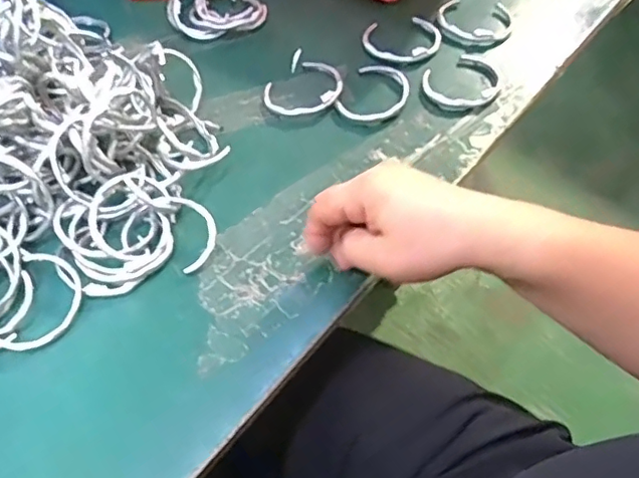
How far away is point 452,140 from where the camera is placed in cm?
46.4

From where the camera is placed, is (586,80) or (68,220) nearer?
(68,220)

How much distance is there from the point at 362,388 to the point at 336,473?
0.222 feet

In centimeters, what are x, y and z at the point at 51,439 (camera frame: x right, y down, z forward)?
(-15.8, 11.9, 31.6)

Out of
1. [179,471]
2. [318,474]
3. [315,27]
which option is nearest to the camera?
[179,471]

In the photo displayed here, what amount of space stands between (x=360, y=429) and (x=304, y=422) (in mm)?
42

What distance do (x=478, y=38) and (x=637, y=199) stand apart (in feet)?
3.526

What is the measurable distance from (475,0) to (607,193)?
41.27 inches

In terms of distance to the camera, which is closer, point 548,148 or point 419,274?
point 419,274

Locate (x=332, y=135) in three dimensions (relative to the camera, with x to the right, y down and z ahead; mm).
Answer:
(9, -83, 465)

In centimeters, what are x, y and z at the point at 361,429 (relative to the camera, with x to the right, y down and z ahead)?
(3.1, 14.5, 42.6)

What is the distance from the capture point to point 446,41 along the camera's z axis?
1.723 feet

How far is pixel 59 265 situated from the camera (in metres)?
0.374

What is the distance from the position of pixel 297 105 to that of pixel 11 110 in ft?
0.706

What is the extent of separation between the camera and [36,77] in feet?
1.354

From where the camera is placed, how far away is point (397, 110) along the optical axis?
18.78 inches

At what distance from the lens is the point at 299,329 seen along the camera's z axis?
36.8 centimetres

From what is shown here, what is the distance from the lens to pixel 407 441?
16.64 inches

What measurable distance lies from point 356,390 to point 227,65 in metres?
0.298

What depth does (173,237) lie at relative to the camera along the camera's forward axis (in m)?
0.400

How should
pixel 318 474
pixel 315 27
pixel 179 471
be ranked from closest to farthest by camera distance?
pixel 179 471 → pixel 318 474 → pixel 315 27

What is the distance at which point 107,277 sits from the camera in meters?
0.373

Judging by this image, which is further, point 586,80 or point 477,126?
point 586,80
